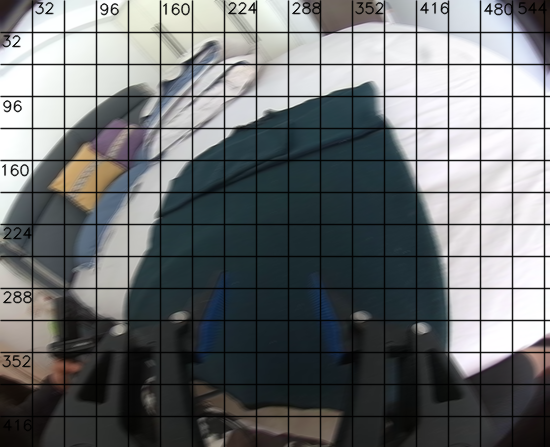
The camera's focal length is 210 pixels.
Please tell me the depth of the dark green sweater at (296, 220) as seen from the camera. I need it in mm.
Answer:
210
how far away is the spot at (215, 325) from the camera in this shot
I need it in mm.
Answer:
86
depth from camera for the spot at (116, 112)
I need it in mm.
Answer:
1263
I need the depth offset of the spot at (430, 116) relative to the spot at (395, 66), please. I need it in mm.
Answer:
-107
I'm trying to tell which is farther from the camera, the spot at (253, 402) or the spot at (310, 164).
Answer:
spot at (310, 164)
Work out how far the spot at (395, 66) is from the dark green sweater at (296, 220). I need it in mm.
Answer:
388
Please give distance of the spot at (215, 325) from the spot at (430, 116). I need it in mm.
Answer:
289
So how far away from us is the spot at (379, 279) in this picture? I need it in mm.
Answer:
137
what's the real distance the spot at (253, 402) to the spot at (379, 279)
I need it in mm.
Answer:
144
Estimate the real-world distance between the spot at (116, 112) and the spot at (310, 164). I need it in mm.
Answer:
1888
